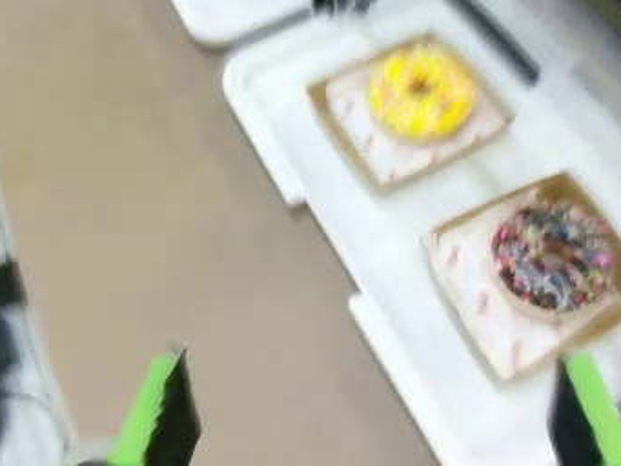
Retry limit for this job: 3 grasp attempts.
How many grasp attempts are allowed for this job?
3 attempts
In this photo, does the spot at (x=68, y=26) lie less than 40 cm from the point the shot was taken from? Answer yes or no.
no
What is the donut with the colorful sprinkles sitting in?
A paper-lined cardboard box
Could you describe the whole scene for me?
Two donuts, one yellow and one dark with colorful sprinkles, each sit in a shallow, paper-lined cardboard box on a white surface. To the left is a plain brownish area, and bright green and black gripper fingers show at the bottom of the view. The picture is rather blurry.
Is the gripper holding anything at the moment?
No, nothing is visible between its fingers
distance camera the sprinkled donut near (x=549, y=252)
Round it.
The photo places the sprinkled donut near (x=549, y=252) at a depth of 47 cm.
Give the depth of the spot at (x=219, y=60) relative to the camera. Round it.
The spot at (x=219, y=60) appears at a camera distance of 65 cm.
